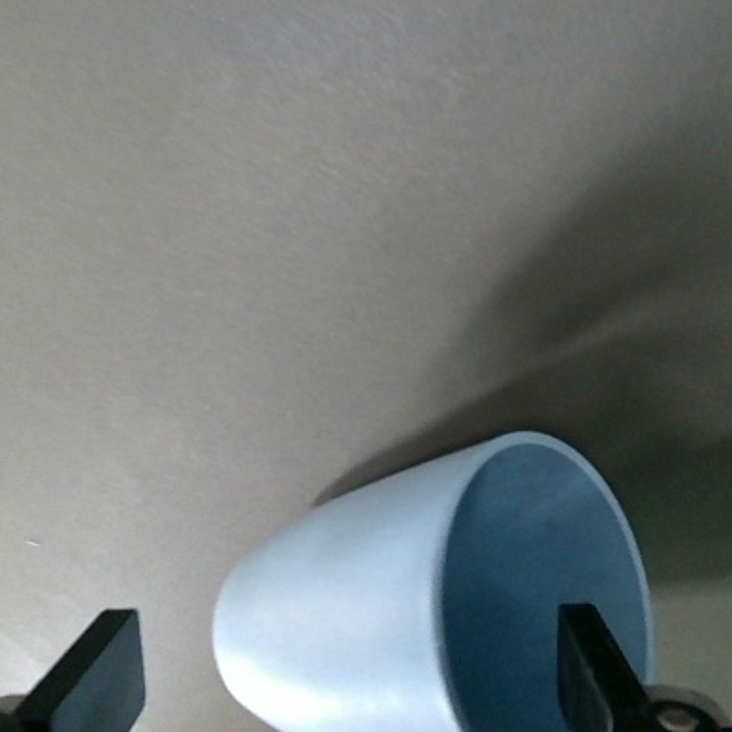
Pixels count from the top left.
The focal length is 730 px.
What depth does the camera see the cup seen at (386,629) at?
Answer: Its depth is about 141 millimeters.
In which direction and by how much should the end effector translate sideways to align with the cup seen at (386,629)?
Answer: About 8 millimeters right, I think.
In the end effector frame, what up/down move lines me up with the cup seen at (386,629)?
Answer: Go 16 millimeters up.
